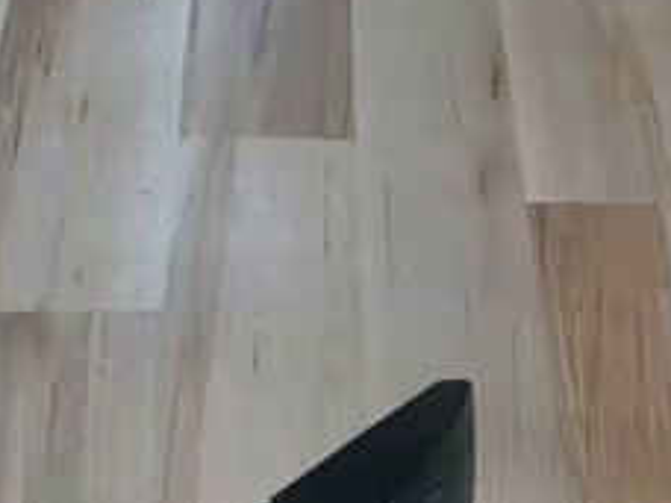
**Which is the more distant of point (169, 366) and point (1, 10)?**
point (1, 10)

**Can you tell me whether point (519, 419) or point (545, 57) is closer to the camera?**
point (519, 419)

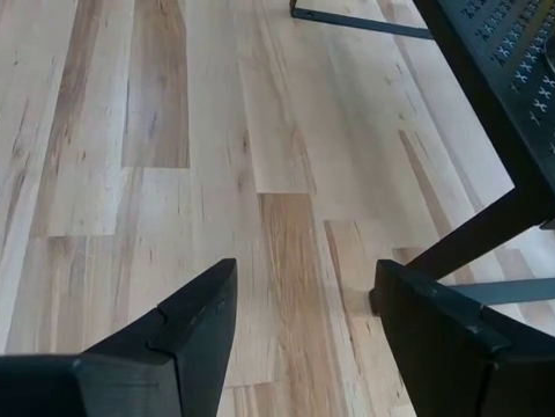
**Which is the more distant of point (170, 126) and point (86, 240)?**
point (170, 126)

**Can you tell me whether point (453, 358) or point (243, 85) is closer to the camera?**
point (453, 358)

